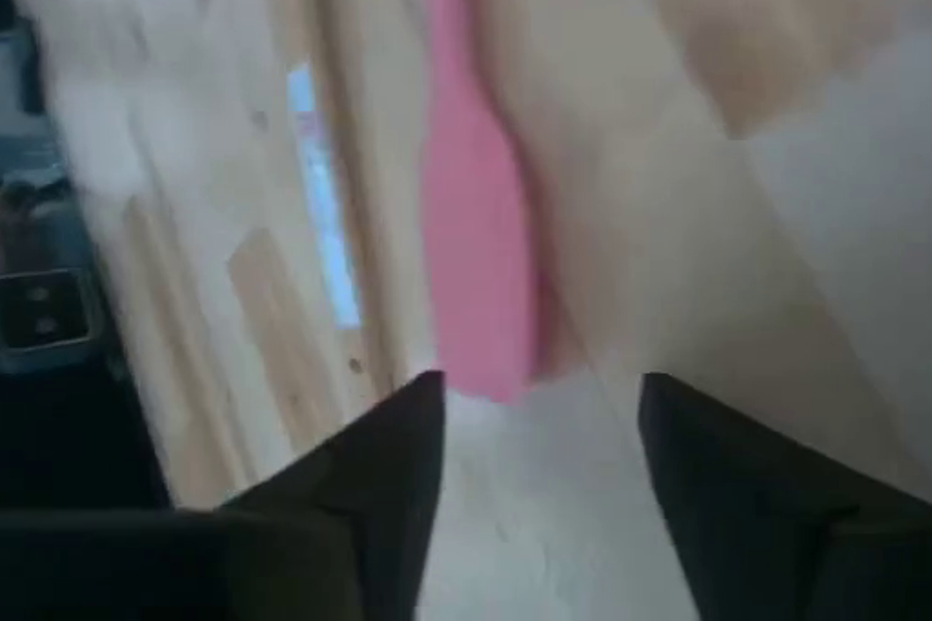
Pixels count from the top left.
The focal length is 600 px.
Is the gripper pointing at the pink plastic spatula at x=479, y=257 tightly enough, meaning within 4 centimetres?
A. Yes
B. No
A
Report the depth value at the pink plastic spatula at x=479, y=257.
A. 62.0 centimetres
B. 28.3 centimetres
C. 5.9 centimetres
D. 12.9 centimetres
D
